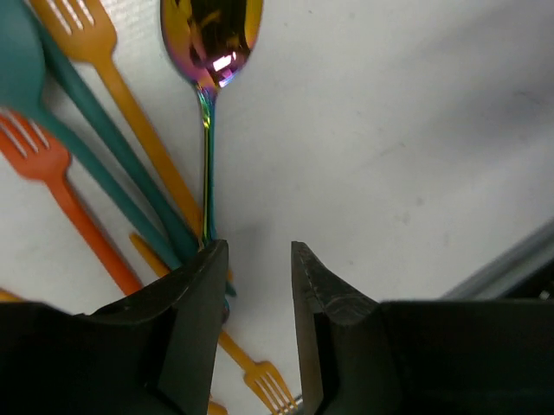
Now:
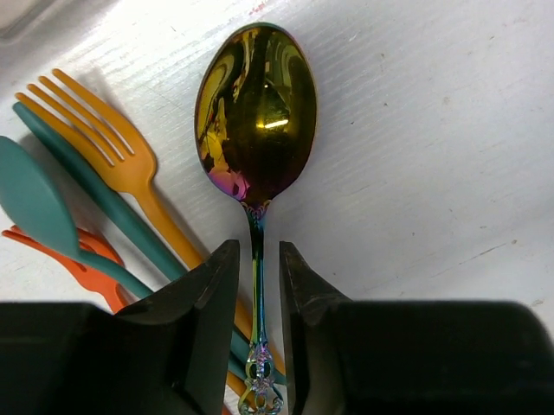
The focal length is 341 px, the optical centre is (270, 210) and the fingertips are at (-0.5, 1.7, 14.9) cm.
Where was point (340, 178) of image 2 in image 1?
[276, 75]
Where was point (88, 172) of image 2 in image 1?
[45, 34]
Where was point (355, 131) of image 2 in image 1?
[288, 34]
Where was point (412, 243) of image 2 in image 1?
[332, 142]
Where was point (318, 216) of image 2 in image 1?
[259, 110]
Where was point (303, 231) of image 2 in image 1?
[245, 123]
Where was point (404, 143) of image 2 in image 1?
[324, 48]
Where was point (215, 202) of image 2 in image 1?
[170, 88]
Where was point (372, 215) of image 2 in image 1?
[301, 113]
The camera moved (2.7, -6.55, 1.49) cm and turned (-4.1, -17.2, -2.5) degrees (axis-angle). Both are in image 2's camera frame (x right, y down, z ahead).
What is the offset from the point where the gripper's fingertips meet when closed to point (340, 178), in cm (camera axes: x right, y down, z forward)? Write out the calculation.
In image 1: (276, 75)
Lens distortion: small
Corrected for the turn = (276, 75) rotated by (4.1, 17.2, 2.5) degrees = (391, 40)
Disparity in y = 40 - 178 = -138 px
Pixels from centre = 40 - 210 = -170 px
Depth = (focal length * move down - pixels from centre * move ahead) / disparity = (341 * (-6.55) - (-170) * 1.49) / (-138) = (-2233.55 - (-253.3)) / (-138) = -1980.25 / (-138) = 14.3 cm
Right of the camera = (x - centre x) * depth / focal length = (340 - 270) * 14.3 / 341 = 2.9 cm
Down from the camera = (y - centre y) * depth / focal length = (178 - 210) * 14.3 / 341 = -1.3 cm
From the fingertips = (right, down, depth) - fingertips = (2.9, -1.3, 14.3) - (-0.5, 1.7, 14.9) = (3.4, -3.0, -0.6) cm
Is that point where the fingertips would close? no
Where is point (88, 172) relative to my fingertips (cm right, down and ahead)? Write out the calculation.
In image 1: (45, 34)
Lens distortion: small
Corrected for the turn = (45, 34) rotated by (4.1, 17.2, 2.5) degrees = (173, 21)
Disparity in y = 21 - 172 = -151 px
Pixels from centre = 21 - 210 = -189 px
Depth = (focal length * move down - pixels from centre * move ahead) / disparity = (341 * (-6.55) - (-189) * 1.49) / (-151) = (-2233.55 - (-281.61)) / (-151) = -1951.94 / (-151) = 12.9 cm
Right of the camera = (x - centre x) * depth / focal length = (88 - 270) * 12.9 / 341 = -6.9 cm
Down from the camera = (y - centre y) * depth / focal length = (172 - 210) * 12.9 / 341 = -1.4 cm
From the fingertips = (right, down, depth) - fingertips = (-6.9, -1.4, 12.9) - (-0.5, 1.7, 14.9) = (-6.4, -3.1, -2.0) cm
Is that point where the fingertips would close? no
